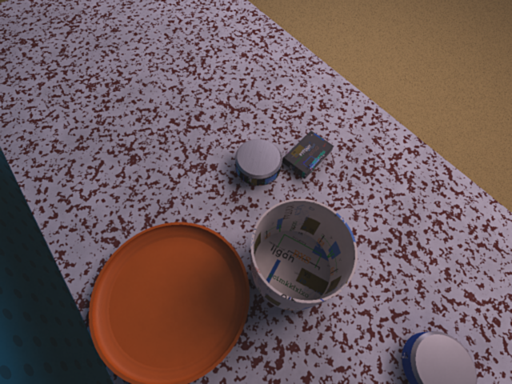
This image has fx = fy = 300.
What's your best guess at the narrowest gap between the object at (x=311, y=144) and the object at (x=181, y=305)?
18.4 cm
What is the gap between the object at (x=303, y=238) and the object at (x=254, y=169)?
8.7 cm
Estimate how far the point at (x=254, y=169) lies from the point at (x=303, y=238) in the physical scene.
14.4 cm
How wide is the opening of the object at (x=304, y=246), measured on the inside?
12.9 cm
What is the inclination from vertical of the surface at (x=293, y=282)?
90°
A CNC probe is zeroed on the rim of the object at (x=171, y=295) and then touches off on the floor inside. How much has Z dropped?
1.3 cm
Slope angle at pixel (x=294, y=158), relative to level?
0°
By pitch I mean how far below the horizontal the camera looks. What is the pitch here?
62°
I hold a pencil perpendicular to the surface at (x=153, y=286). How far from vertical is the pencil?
0°
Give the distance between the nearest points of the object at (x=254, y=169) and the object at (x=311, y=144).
0.5 cm
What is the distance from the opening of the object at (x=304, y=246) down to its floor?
10.9 cm
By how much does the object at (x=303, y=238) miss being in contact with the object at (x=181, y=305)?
0.7 cm
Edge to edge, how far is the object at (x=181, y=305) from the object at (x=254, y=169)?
11.0 cm
